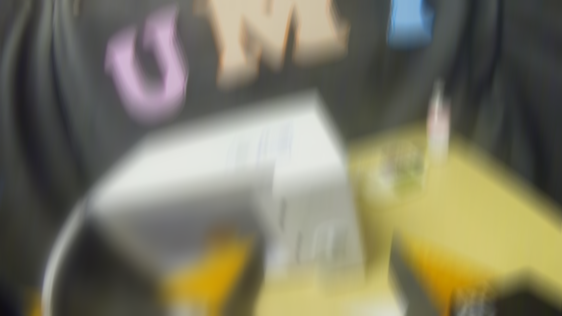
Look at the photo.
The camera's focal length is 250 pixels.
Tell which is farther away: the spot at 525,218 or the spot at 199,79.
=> spot at 199,79
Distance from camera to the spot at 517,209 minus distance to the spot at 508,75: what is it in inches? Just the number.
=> -8.7
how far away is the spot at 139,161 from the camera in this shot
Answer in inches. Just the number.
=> 16.2
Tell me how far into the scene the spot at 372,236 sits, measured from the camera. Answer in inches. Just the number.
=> 16.3
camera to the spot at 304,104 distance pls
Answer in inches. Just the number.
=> 18.3
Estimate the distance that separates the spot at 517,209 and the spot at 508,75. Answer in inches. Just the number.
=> 23.1
